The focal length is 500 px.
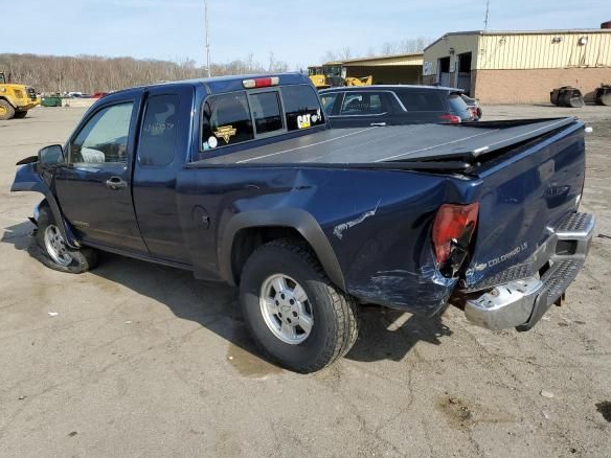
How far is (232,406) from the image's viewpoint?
9.99 feet

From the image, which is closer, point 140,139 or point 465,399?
point 465,399

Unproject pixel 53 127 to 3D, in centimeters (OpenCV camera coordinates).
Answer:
(-1326, -538, 2622)

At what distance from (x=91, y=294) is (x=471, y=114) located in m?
8.02

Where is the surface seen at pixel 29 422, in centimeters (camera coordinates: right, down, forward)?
(-164, 116, 296)

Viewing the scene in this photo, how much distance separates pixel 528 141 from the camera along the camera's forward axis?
3168 millimetres

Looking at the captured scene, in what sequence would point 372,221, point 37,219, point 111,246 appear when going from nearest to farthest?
point 372,221 → point 111,246 → point 37,219

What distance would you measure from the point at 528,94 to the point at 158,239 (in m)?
36.5

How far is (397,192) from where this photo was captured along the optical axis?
255 centimetres

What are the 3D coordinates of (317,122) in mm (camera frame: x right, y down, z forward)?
(116, -1028, 4849)

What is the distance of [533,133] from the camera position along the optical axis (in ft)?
10.4

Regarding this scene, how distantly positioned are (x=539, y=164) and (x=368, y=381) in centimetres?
168

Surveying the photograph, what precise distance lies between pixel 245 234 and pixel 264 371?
94 centimetres

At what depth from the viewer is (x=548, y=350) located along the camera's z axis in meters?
3.50

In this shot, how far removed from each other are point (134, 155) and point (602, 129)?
18.7 metres

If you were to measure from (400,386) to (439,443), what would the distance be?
21.2 inches

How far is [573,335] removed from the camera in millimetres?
3693

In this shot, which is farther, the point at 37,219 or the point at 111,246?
the point at 37,219

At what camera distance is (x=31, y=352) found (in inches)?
148

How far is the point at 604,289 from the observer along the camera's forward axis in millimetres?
4436

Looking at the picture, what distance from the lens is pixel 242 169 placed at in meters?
3.21

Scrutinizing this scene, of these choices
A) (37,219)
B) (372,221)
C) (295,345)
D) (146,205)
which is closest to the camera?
(372,221)
